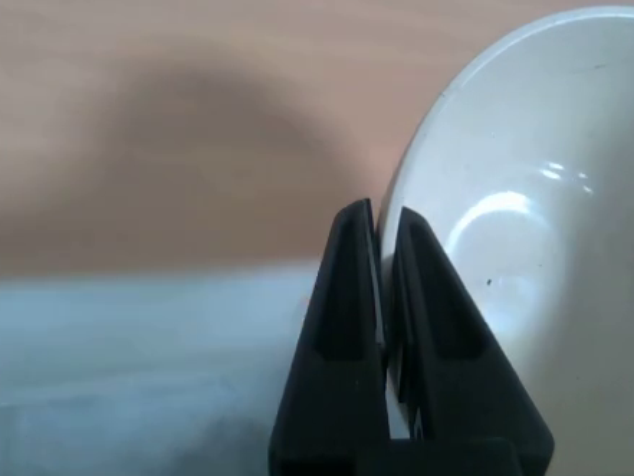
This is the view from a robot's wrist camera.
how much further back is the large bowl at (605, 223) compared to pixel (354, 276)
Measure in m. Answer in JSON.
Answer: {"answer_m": 0.064}
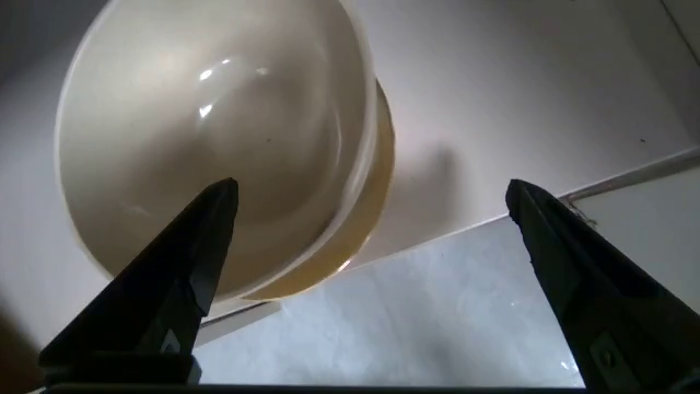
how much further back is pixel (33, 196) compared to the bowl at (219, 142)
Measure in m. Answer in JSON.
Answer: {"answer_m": 0.074}
